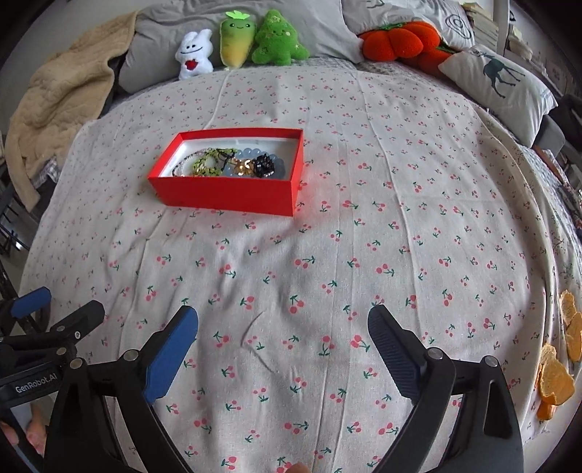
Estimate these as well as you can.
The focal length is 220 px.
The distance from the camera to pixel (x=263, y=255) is 22.4 cm.
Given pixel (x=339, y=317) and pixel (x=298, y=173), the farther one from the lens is pixel (x=298, y=173).
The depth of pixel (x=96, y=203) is 28.6 cm.
